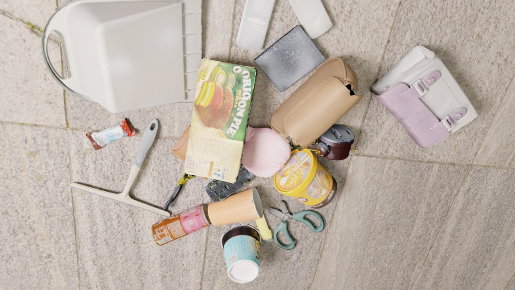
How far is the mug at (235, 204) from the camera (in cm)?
91.3
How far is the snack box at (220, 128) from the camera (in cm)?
76.5
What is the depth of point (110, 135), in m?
0.80
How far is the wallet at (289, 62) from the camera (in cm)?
77.5
